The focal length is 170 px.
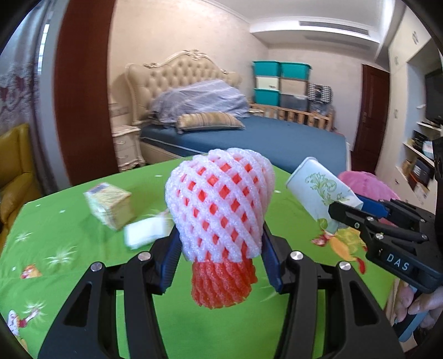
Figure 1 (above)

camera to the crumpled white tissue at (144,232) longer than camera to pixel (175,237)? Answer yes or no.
Yes
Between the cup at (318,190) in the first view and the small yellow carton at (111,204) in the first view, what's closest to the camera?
The cup is closer to the camera.
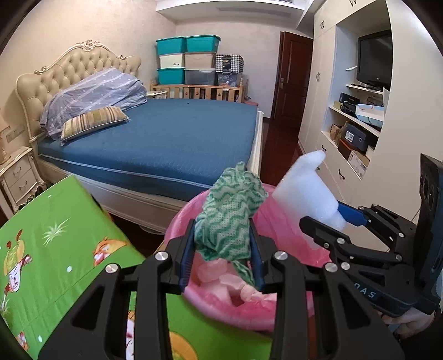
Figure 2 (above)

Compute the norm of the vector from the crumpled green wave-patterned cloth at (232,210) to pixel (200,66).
3.112 m or so.
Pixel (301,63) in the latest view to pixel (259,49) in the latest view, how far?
I get 0.896 m.
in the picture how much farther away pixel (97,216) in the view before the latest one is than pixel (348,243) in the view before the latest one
Something like 0.041 m.
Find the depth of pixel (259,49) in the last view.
Looks like 2.679 m.
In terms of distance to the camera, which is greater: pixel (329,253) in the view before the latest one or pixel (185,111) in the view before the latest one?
That's pixel (185,111) in the view before the latest one.
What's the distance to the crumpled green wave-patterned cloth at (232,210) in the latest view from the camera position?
The camera is 0.104 m from the crumpled green wave-patterned cloth at (232,210) in the latest view.
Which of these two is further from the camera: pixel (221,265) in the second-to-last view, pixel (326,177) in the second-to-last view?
That would be pixel (326,177) in the second-to-last view.
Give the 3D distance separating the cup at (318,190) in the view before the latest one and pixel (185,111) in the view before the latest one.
About 1.646 m, straight-line.
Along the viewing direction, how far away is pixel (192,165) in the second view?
Its depth is about 0.635 m.
